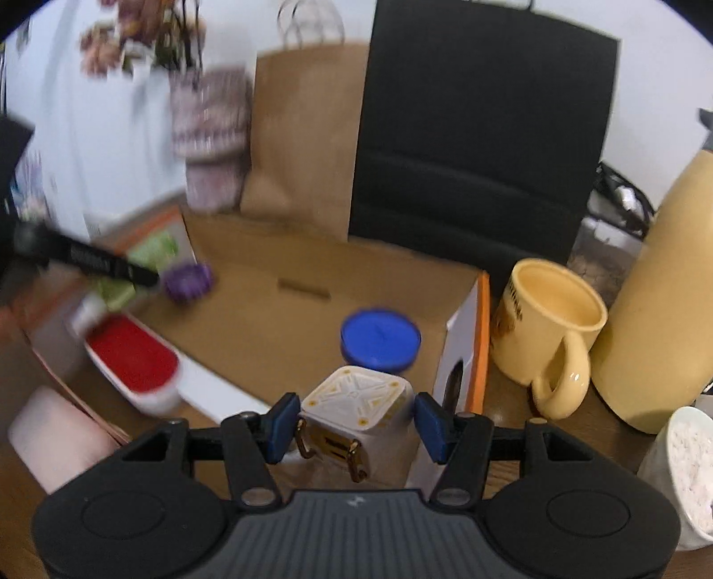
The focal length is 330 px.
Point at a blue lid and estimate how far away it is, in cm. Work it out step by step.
Position in the image: (380, 340)
Edge pixels: (340, 330), (419, 348)
Span in the image = √((419 − 340)² + (348 − 330)²) = 81 px
Physical span ≈ 6.6 cm
Distance from the camera = focal length × physical span ÷ span in the image = 330 × 6.6 ÷ 81 = 26.9 cm
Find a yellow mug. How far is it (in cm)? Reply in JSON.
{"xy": [546, 330], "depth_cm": 22.0}
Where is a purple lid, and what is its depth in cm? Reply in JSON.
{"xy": [187, 279], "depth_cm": 30.2}
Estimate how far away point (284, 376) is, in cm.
25.1
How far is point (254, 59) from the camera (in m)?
0.39
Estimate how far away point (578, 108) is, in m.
0.20
